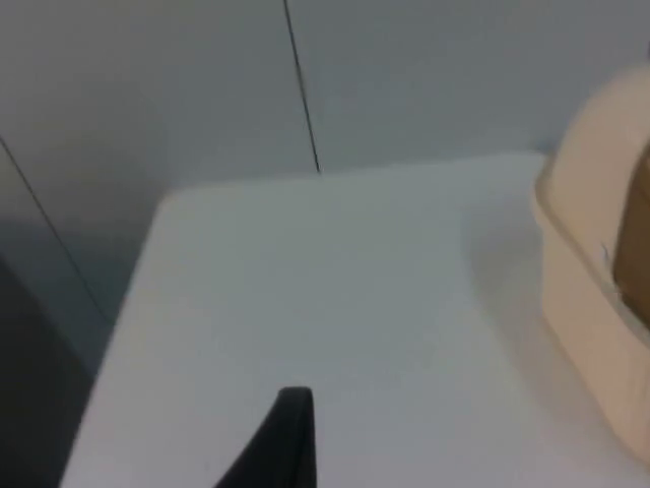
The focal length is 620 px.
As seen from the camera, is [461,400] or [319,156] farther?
[319,156]

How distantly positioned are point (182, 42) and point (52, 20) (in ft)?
0.459

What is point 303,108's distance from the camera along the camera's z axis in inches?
29.64

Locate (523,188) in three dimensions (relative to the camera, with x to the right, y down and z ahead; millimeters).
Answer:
(233, -80, 750)

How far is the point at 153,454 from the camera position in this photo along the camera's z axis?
535mm

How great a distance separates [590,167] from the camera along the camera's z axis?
18.02 inches

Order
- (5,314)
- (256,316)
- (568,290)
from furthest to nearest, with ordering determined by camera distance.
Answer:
(5,314), (256,316), (568,290)

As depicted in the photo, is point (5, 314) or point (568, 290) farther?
point (5, 314)

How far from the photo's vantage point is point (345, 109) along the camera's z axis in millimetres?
753

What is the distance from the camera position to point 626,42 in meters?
0.696

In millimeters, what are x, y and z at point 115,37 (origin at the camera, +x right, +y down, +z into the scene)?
(-237, -242, 697)

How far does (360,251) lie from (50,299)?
0.550 m

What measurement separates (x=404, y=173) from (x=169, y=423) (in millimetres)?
430

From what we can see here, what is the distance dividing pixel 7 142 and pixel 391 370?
0.568m

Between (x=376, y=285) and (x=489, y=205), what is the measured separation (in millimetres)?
181

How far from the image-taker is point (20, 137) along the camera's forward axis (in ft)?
2.572

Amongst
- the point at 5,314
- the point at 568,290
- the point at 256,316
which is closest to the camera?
the point at 568,290

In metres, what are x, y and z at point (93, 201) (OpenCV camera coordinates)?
(-0.319, -0.072, 0.851)

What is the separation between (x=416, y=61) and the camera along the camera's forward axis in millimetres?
712

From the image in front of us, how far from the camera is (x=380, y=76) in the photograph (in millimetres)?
724

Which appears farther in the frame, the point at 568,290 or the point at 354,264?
the point at 354,264

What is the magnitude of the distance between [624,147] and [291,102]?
0.420 metres

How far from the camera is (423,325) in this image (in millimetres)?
606
